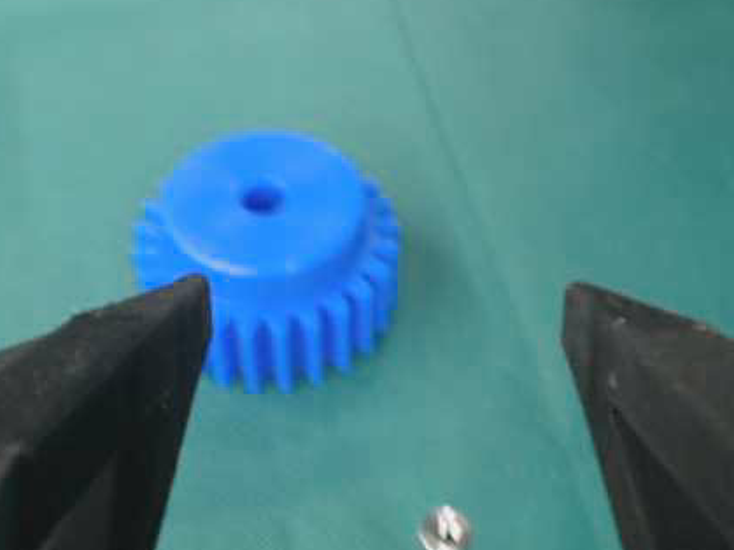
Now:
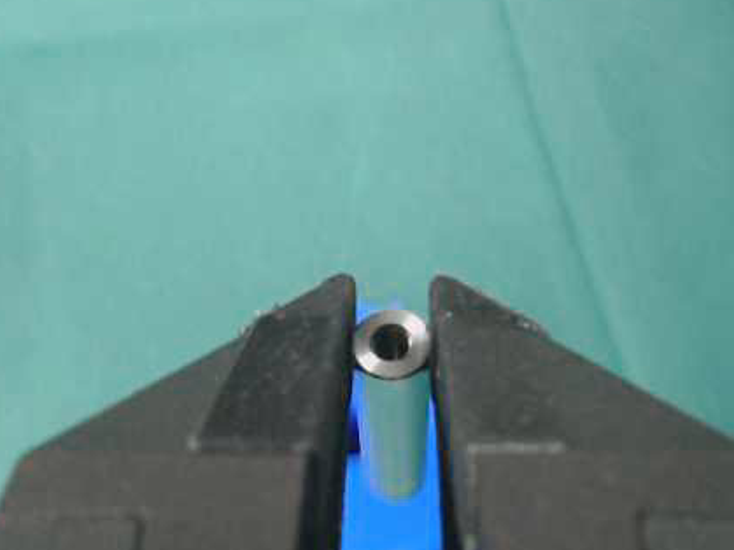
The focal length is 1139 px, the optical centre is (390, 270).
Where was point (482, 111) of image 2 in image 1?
[373, 47]
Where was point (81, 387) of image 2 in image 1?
[69, 230]
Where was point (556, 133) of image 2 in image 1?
[429, 60]
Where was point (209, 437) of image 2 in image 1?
on the gripper
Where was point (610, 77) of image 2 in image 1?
[471, 23]
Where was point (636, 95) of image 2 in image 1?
[491, 34]
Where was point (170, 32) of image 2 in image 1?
[132, 3]
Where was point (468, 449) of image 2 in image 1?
on the gripper
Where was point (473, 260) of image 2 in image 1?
[367, 141]
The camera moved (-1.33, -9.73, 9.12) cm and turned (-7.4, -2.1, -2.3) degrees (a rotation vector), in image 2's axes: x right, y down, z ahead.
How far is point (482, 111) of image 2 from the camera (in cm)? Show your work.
In image 1: (373, 47)
Lens distortion: small
With the camera's turn undone = (373, 47) rotated by (7.4, 2.1, 2.3) degrees = (427, -110)
Shift in y = -110 - 111 = -221 px
Pixels from centre = -110 - 270 = -380 px
Depth = (focal length * move down - pixels from centre * move ahead) / shift = (1139 * (-9.73) - (-380) * 9.12) / (-221) = (-11082.47 - (-3465.6)) / (-221) = -7616.87 / (-221) = 34.5 cm
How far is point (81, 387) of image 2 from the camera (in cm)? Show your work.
In image 1: (69, 230)
Lens distortion: small
With the camera's turn undone = (69, 230) rotated by (7.4, 2.1, 2.3) degrees = (114, 70)
Shift in y = 70 - 387 = -317 px
Pixels from centre = 70 - 270 = -200 px
Depth = (focal length * move down - pixels from centre * move ahead) / shift = (1139 * (-9.73) - (-200) * 9.12) / (-317) = (-11082.47 - (-1824)) / (-317) = -9258.47 / (-317) = 29.2 cm
